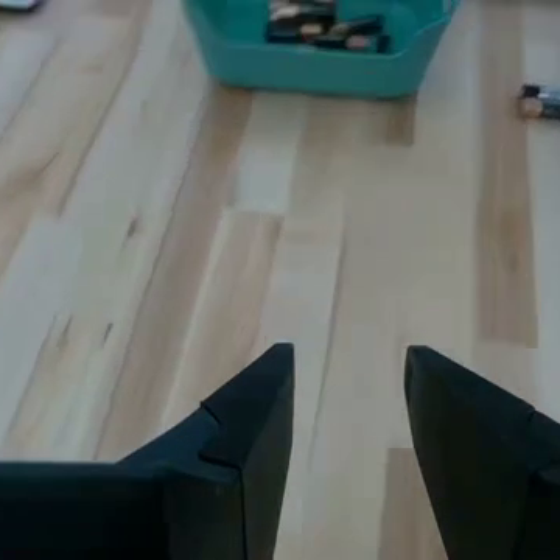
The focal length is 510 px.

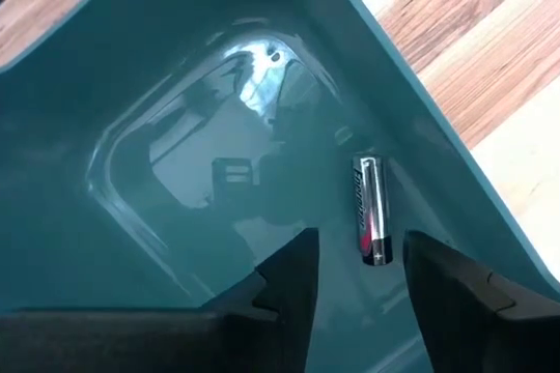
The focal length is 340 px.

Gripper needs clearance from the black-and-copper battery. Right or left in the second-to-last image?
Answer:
left
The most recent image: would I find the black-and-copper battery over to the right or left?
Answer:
right
